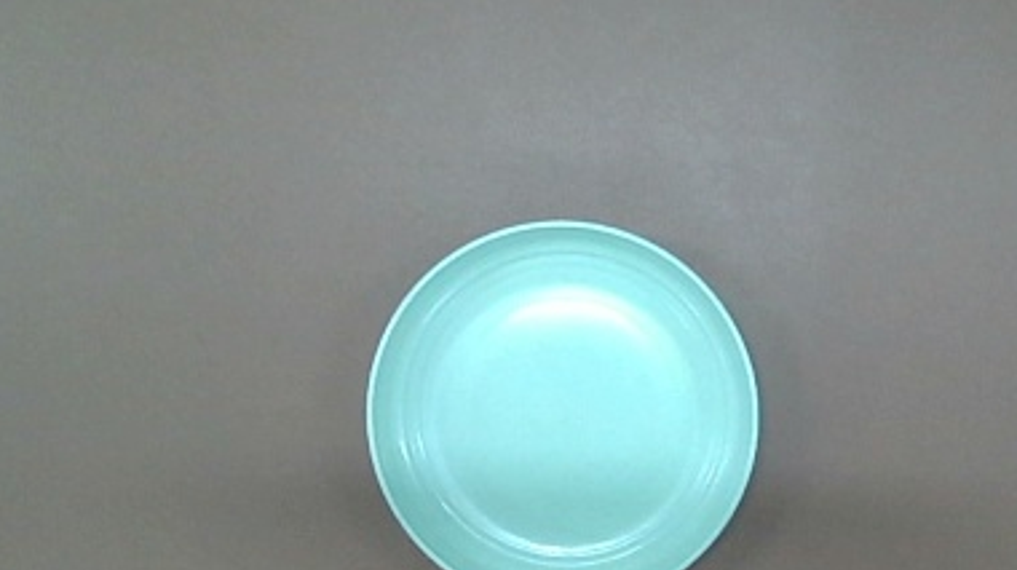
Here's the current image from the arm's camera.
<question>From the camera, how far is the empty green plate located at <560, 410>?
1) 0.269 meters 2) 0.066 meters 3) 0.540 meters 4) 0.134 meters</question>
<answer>3</answer>
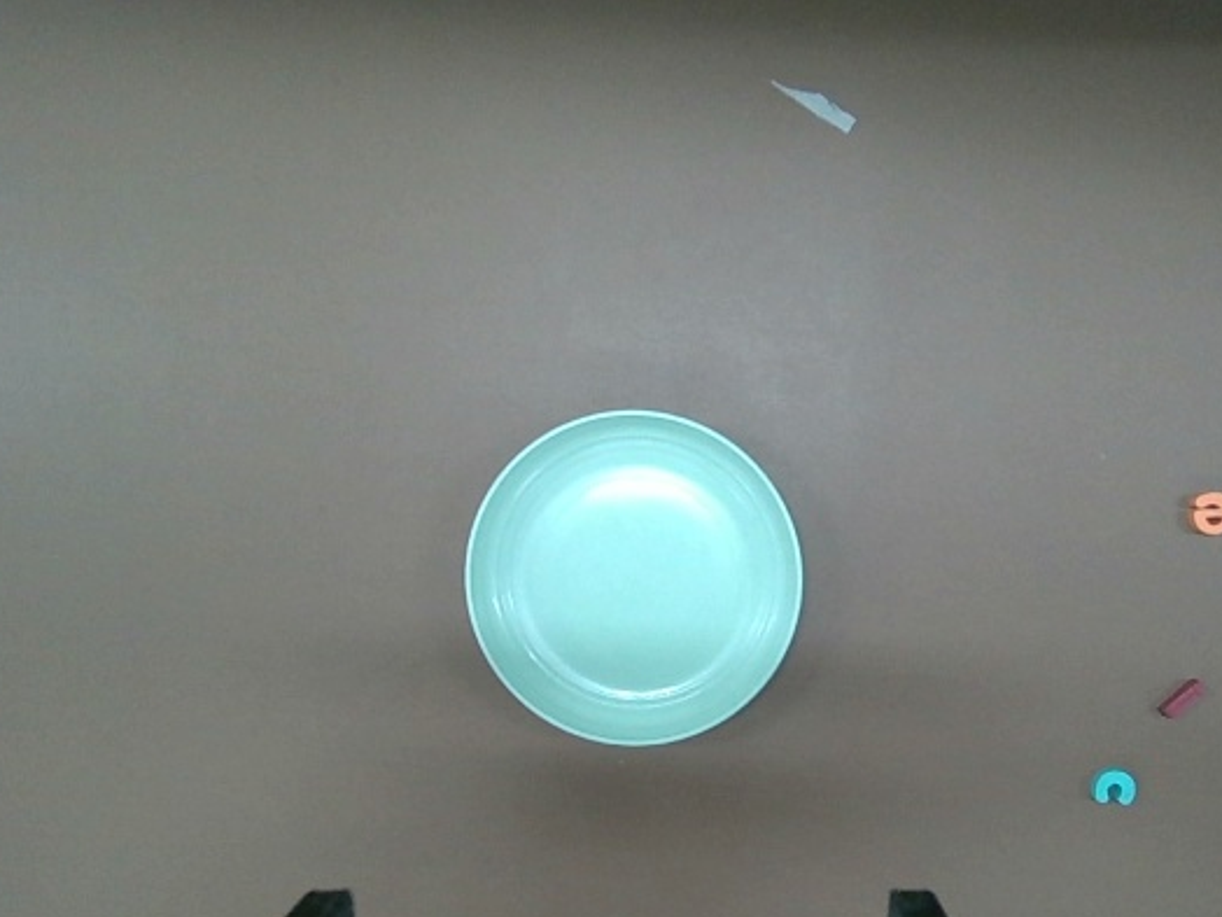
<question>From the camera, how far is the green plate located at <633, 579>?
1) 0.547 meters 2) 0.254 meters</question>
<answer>1</answer>
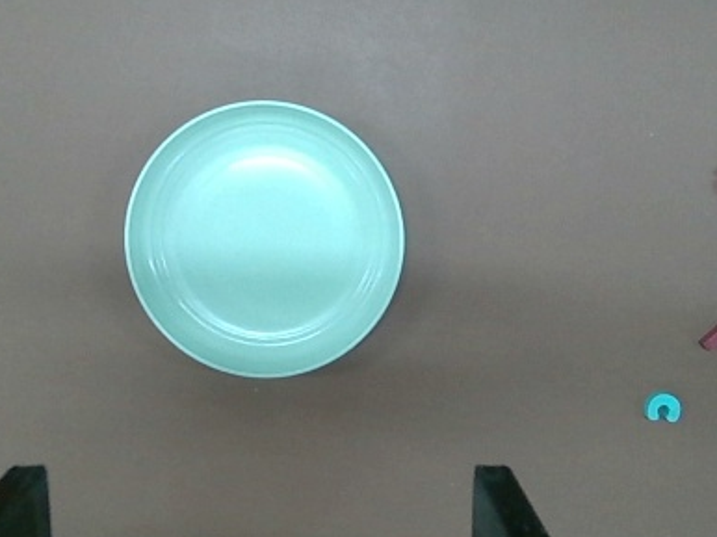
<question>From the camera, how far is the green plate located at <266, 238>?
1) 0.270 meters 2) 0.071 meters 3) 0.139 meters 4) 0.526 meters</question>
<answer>4</answer>
